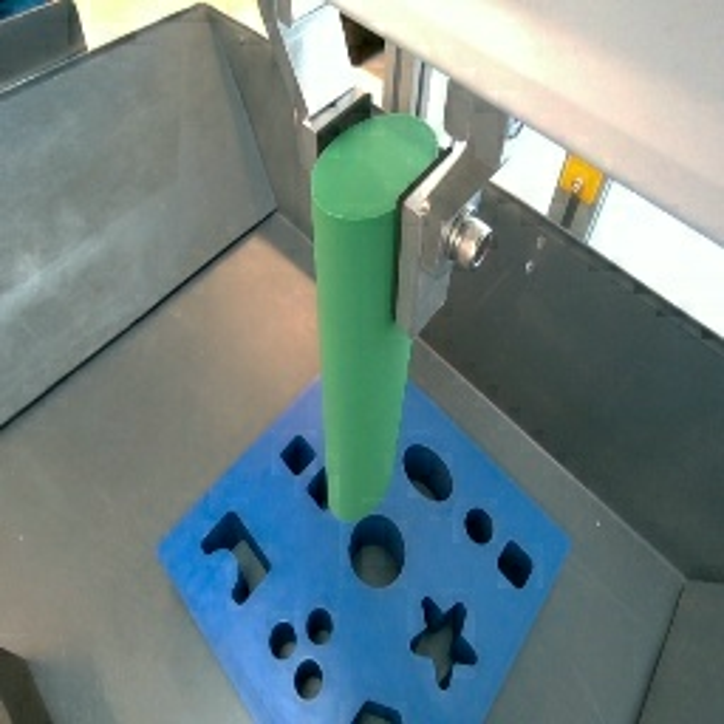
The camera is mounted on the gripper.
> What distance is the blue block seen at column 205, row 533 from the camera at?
33.9 centimeters.
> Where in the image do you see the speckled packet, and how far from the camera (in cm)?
This photo doesn't show any speckled packet.
